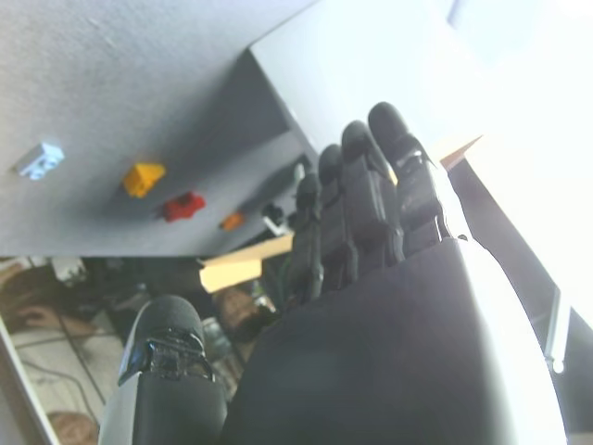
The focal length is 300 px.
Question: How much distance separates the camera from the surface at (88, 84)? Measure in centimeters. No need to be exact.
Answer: About 21 centimeters

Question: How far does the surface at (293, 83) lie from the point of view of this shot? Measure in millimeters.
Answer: About 245 millimeters

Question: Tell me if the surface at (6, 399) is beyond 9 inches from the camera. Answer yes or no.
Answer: Yes

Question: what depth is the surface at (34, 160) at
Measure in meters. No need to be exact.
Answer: About 0.23 meters

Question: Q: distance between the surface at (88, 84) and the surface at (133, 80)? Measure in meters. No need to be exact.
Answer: About 0.03 meters

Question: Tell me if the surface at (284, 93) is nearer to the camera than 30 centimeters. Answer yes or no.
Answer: Yes

